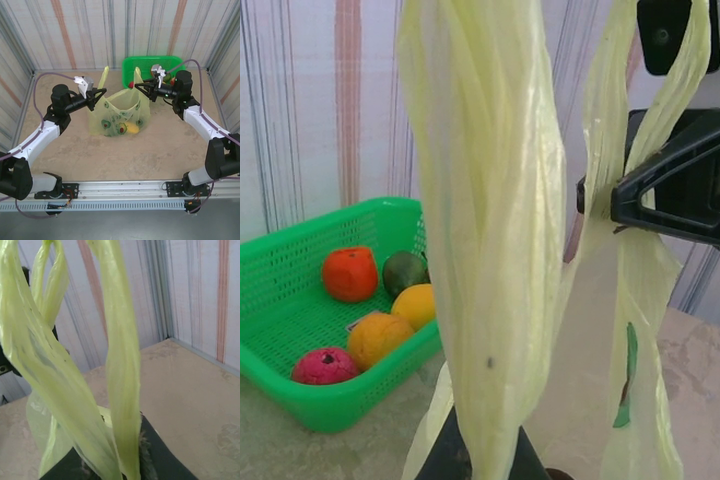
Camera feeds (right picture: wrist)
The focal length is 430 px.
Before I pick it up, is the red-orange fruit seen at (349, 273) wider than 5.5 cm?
yep
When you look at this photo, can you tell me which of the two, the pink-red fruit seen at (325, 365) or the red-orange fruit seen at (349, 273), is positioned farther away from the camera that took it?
the red-orange fruit
